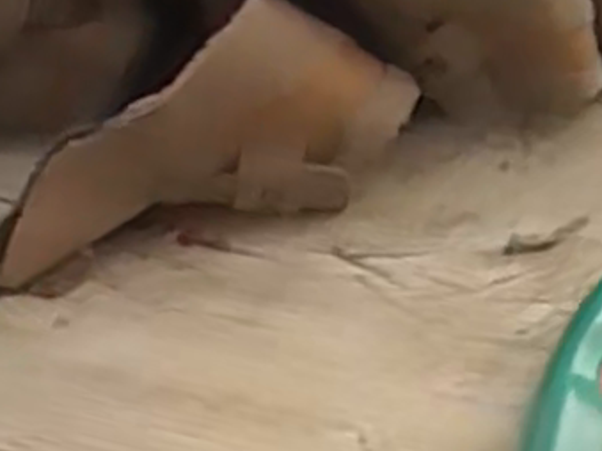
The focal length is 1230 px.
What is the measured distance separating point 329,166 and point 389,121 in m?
0.041

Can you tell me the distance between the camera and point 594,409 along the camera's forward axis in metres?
0.512

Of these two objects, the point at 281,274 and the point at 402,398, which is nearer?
the point at 402,398

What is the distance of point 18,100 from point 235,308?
22.0 cm

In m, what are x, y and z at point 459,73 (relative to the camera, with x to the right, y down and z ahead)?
(0.095, -0.091, 0.733)

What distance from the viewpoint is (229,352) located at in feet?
2.102

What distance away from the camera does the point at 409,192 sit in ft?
2.388

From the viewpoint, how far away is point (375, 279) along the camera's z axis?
2.179ft

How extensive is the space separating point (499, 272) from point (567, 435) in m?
0.164

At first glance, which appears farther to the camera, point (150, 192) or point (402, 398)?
point (150, 192)

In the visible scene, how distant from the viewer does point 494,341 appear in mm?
612

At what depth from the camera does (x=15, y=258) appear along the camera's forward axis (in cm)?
70.0

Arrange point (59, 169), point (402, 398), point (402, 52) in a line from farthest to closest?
point (402, 52) > point (59, 169) > point (402, 398)

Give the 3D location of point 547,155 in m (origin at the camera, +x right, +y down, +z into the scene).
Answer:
(0.147, -0.042, 0.729)

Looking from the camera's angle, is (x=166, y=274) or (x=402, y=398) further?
(x=166, y=274)

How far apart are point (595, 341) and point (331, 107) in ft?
0.673

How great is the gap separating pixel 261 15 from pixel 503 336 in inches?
8.11

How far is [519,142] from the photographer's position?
0.738 m

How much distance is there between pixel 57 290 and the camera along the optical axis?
0.713m

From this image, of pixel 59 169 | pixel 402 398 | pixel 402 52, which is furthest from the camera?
pixel 402 52

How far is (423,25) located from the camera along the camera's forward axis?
0.697 m

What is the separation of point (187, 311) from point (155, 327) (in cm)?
1.9

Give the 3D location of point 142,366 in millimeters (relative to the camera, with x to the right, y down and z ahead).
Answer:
(-81, 72, 644)
